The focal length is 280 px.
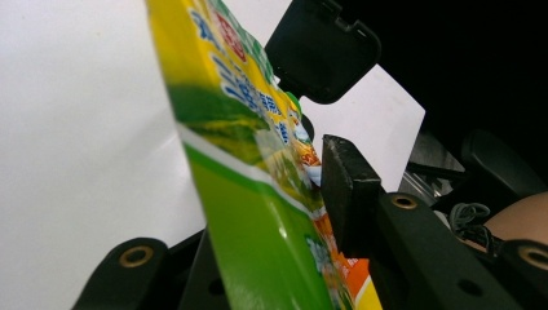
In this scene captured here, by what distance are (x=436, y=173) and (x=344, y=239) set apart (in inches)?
60.18

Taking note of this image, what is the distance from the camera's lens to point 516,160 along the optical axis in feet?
1.336

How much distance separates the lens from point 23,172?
0.678 ft

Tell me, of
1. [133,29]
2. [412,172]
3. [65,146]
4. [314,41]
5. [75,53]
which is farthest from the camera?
[412,172]

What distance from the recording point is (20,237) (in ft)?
0.629

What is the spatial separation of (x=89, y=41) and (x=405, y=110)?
437 millimetres

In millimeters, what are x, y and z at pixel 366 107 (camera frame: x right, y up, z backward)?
(138, 71, -418)

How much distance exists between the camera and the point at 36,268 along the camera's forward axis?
0.189 m

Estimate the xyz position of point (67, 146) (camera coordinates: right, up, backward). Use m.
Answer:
(-0.168, 0.007, -0.226)

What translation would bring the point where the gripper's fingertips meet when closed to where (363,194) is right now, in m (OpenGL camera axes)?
(0.015, -0.009, 0.034)

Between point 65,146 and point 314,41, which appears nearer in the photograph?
point 314,41

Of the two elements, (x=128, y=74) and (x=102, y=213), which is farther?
(x=128, y=74)

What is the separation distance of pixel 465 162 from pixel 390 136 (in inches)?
4.10

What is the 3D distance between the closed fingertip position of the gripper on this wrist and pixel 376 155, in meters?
0.305

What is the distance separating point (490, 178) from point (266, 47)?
13.99 inches

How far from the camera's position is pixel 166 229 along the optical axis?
0.235 meters

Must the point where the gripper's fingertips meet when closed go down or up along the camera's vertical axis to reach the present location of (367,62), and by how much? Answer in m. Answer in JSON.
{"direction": "up", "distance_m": 0.068}

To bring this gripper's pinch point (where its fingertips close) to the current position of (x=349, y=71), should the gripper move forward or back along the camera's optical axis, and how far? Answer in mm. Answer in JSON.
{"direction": "forward", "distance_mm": 99}

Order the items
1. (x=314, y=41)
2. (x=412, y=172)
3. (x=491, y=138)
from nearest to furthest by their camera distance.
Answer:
1. (x=314, y=41)
2. (x=491, y=138)
3. (x=412, y=172)

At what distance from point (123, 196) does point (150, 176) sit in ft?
0.090

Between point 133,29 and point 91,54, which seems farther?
point 133,29

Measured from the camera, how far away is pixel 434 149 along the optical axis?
155.0cm

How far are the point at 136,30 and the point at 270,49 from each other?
0.173 metres

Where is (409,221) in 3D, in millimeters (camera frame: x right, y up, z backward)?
(32, -16, -67)

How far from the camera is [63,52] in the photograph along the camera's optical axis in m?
0.255

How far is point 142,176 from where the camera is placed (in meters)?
0.243

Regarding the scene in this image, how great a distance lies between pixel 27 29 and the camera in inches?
9.80
